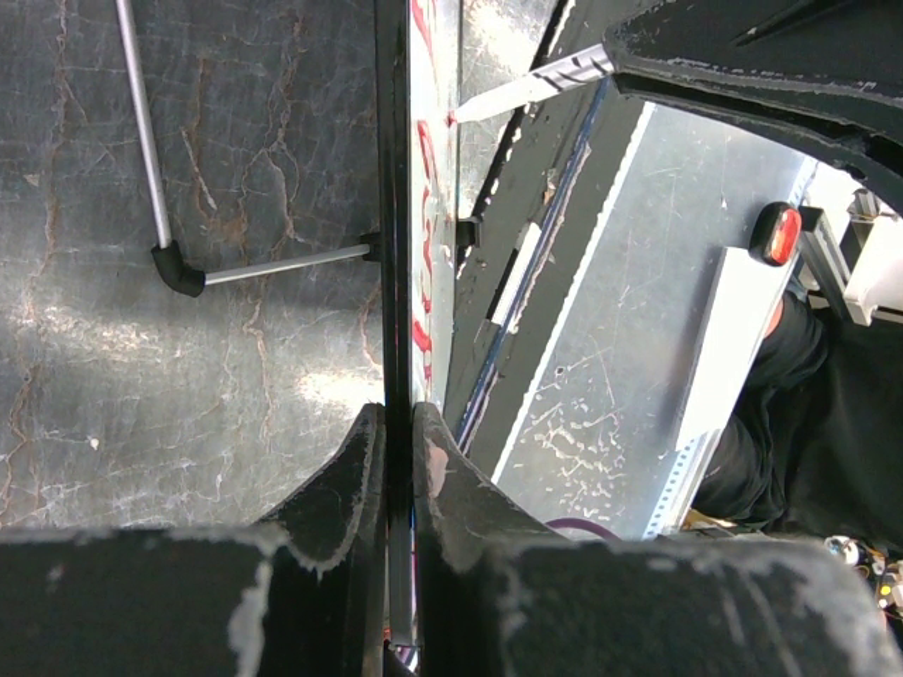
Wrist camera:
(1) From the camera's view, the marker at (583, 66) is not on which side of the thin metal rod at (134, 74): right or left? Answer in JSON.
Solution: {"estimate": "left"}
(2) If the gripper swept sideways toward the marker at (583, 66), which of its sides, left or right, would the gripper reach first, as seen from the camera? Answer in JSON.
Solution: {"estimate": "left"}
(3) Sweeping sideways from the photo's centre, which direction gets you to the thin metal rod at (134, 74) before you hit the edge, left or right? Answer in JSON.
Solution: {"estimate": "left"}
